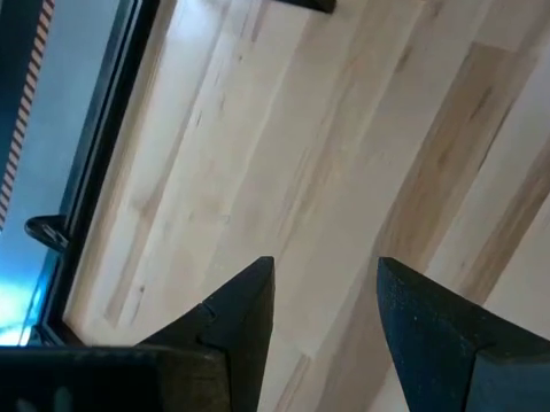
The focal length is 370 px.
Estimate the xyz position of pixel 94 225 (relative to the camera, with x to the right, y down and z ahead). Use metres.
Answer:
(-0.219, 0.024, 0.464)

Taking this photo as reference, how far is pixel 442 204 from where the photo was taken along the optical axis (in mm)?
263

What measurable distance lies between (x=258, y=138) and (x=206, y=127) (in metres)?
0.06

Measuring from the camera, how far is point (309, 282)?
1.039ft

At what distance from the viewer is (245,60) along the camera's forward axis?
35.2 centimetres

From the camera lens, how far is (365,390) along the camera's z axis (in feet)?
0.95

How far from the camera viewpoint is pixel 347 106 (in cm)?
30.1

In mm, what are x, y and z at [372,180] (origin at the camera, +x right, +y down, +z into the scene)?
(77, -20, 290)

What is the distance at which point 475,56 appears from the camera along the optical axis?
252 millimetres

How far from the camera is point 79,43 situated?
1.87 meters

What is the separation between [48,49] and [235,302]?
2.40 metres

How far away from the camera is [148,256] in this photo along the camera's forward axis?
0.42 meters

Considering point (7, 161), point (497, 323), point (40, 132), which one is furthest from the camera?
point (7, 161)

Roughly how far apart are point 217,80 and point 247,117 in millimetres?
54

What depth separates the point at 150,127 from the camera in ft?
1.36

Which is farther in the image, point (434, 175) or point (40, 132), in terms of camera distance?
point (40, 132)

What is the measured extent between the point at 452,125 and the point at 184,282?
291mm

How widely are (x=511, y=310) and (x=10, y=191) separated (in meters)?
2.55

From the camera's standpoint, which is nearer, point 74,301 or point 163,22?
point 163,22

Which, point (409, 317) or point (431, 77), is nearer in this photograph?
point (409, 317)

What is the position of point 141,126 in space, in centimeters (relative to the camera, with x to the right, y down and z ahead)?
(-14.7, -8.8, 42.3)

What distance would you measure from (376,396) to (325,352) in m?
0.05

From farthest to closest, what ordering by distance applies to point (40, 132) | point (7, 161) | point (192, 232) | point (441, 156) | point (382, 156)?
point (7, 161) → point (40, 132) → point (192, 232) → point (382, 156) → point (441, 156)
